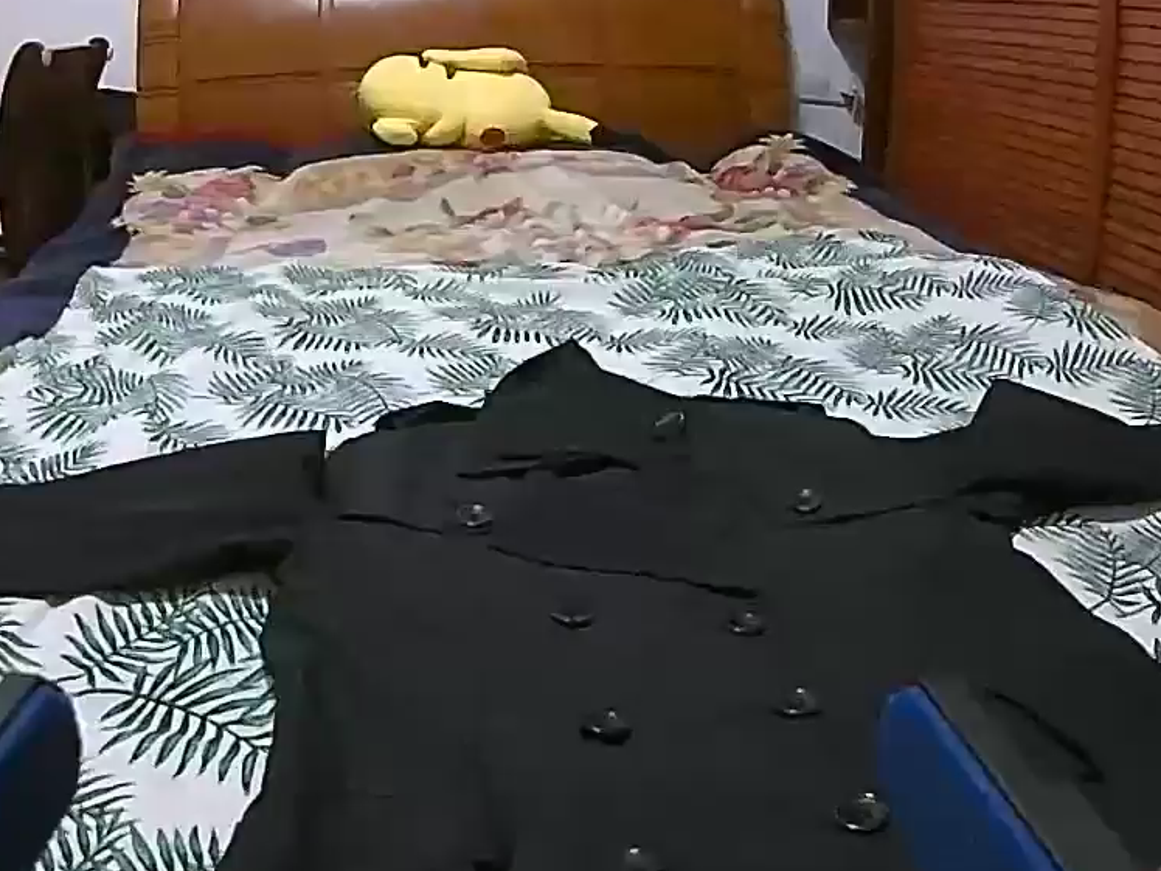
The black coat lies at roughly 41 cm from the camera.
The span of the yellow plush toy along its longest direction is 40 cm.
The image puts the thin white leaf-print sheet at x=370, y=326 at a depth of 103 cm.
